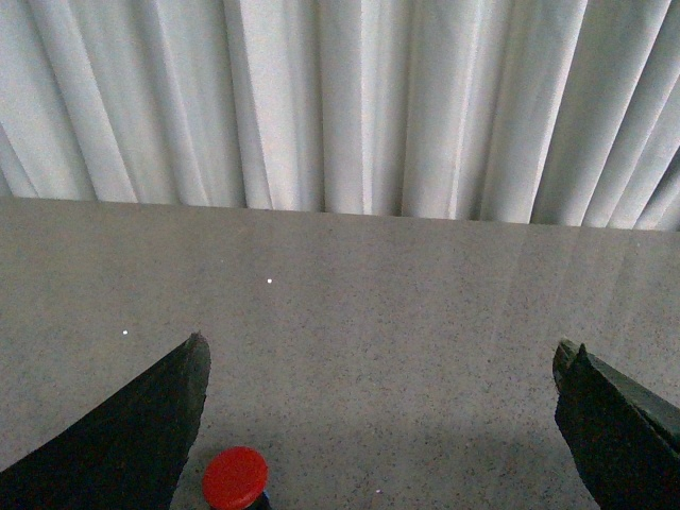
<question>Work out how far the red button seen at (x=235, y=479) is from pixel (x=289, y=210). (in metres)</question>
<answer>approximately 0.533 metres</answer>
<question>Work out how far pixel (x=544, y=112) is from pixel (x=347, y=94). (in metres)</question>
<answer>approximately 0.264 metres</answer>
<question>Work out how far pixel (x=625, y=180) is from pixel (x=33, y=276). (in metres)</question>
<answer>approximately 0.830 metres</answer>
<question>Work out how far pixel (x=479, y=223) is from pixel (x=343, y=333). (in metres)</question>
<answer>approximately 0.356 metres</answer>
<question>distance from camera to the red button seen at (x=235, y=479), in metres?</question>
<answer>approximately 0.239 metres</answer>
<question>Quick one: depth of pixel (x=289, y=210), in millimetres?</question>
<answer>approximately 728 millimetres</answer>
